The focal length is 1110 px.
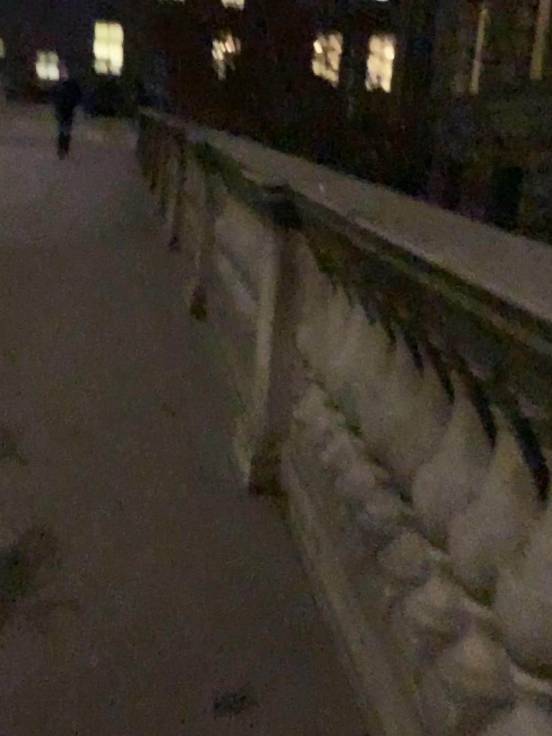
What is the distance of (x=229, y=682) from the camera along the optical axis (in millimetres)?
2537

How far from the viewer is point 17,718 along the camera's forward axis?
2323 millimetres

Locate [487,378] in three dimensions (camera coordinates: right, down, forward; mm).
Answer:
(357, 18, 1892)

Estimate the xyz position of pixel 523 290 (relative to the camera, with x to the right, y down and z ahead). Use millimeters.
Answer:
(330, -103, 1498)

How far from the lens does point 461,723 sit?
1.93 metres

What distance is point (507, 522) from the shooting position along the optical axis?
1.88 m

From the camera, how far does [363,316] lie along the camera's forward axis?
9.83 ft

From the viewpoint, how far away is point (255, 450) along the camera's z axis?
12.6ft

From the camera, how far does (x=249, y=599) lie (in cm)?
297

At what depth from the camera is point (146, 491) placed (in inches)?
147

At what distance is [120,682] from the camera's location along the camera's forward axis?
2.50 m
